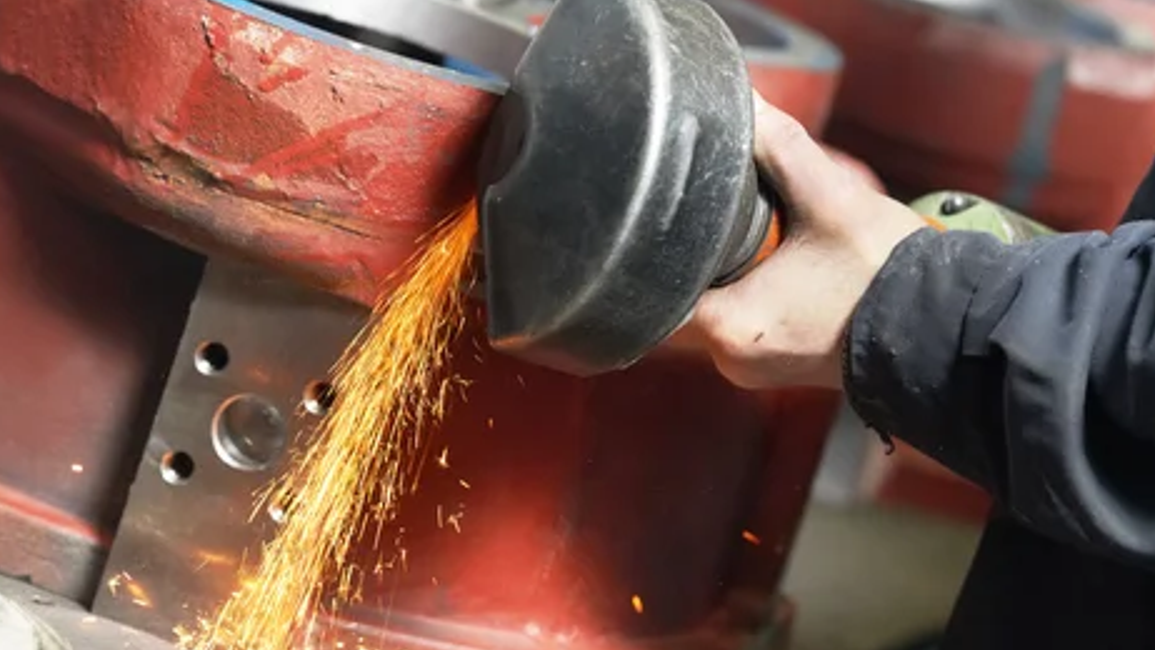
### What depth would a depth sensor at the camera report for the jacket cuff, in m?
roughly 1.42 meters

